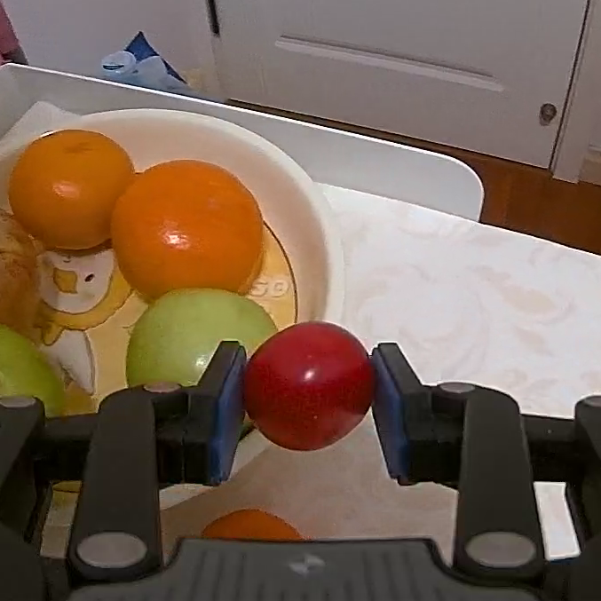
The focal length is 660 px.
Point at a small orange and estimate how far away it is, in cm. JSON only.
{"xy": [70, 178], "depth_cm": 26.8}
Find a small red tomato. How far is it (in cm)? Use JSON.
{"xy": [312, 378], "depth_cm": 12.4}
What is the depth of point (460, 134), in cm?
139.0
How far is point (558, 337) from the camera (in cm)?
25.6
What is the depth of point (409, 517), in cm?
21.2
